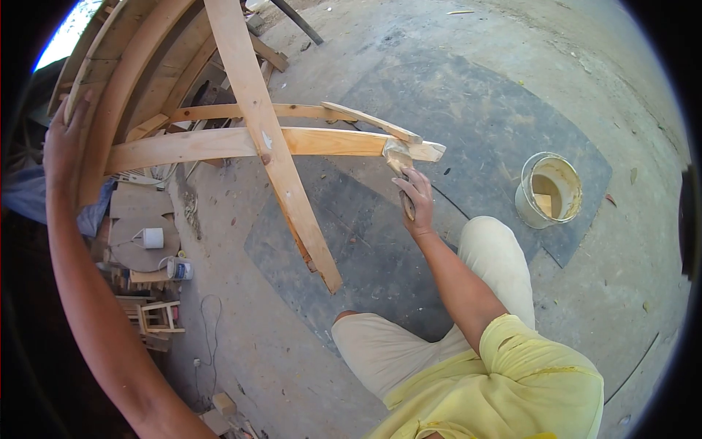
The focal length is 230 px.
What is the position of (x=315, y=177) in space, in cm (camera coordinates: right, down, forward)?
(-15.5, -20.0, 99.8)

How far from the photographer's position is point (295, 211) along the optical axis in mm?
437

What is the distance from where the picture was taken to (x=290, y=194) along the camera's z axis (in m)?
0.410

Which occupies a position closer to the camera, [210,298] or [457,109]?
[457,109]

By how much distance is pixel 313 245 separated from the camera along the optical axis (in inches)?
20.29

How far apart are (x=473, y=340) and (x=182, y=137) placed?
0.589 m

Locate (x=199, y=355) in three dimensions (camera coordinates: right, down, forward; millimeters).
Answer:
(-1381, 1217, 1482)

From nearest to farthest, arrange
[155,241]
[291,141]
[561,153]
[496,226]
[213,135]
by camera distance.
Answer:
[213,135]
[291,141]
[496,226]
[561,153]
[155,241]

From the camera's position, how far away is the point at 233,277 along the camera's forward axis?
1210 mm

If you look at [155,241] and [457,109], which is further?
[155,241]

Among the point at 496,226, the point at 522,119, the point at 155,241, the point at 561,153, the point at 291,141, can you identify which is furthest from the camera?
the point at 155,241

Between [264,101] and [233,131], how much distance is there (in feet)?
0.253

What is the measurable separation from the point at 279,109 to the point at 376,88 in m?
0.465

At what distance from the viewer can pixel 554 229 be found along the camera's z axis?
0.524 metres

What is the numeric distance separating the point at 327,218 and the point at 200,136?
2.190 ft

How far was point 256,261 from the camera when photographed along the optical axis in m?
1.104

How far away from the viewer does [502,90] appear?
655 mm

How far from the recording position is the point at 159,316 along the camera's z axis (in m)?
1.826

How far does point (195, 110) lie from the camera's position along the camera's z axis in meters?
0.600

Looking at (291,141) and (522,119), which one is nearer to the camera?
(291,141)

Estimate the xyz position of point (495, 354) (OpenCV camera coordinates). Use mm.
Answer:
(187, 170, 213)

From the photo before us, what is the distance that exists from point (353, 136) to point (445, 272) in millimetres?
323

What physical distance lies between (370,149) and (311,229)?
0.213 m
